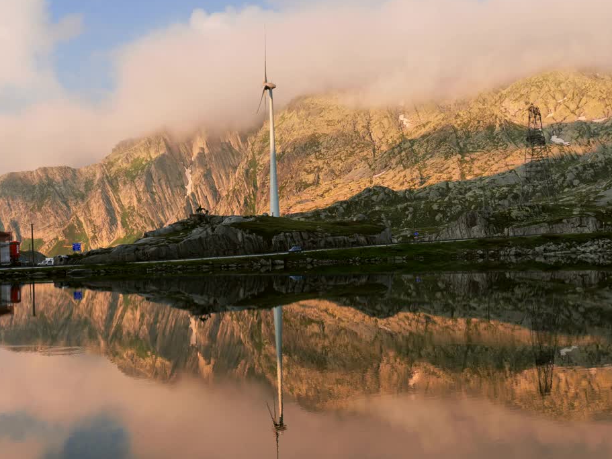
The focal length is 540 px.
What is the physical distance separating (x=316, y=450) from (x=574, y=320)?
3057 cm

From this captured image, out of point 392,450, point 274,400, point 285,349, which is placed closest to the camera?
point 392,450

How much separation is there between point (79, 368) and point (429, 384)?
2185 centimetres

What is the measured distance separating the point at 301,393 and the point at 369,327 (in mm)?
18160

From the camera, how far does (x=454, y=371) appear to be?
28114mm

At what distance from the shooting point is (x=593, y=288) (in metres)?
63.6

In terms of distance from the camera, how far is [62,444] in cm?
2097

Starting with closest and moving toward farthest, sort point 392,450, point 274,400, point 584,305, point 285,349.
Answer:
1. point 392,450
2. point 274,400
3. point 285,349
4. point 584,305

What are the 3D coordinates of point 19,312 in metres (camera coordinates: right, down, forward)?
(-33.92, 9.92, 65.16)

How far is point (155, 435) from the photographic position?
21.4m

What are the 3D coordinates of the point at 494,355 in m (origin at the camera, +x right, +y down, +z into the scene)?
(10.93, 7.35, 31.37)

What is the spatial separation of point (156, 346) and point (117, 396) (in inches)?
523

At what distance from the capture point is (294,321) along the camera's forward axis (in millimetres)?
47876

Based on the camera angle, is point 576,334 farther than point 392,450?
Yes

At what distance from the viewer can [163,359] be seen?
3616 cm

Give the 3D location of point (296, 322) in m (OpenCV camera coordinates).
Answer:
(-0.81, 8.12, 47.47)

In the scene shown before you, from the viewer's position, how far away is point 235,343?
130 feet

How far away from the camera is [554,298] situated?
55216 mm

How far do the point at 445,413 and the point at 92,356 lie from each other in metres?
26.7

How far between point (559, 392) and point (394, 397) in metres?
7.27

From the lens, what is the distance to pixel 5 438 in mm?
22114

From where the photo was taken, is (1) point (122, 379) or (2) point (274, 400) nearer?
(2) point (274, 400)

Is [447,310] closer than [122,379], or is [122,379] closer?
[122,379]
